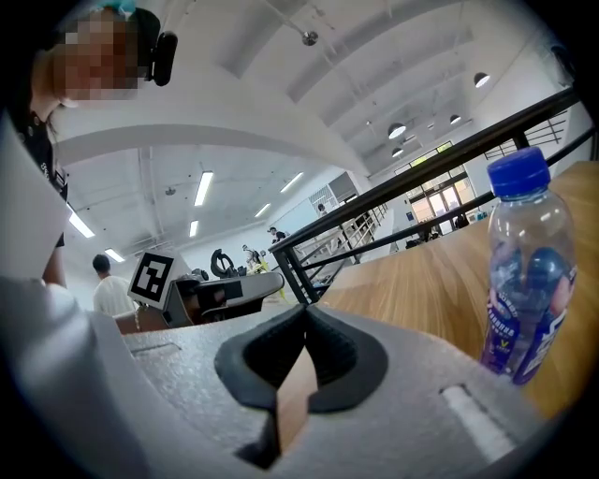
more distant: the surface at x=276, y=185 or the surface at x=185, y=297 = surface at x=276, y=185
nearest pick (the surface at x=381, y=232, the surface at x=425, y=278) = surface at x=425, y=278
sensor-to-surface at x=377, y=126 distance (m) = 4.3
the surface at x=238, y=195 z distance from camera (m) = 5.5
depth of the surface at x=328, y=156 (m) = 2.8
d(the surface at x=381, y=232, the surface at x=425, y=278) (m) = 3.8
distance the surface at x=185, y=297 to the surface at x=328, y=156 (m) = 3.3
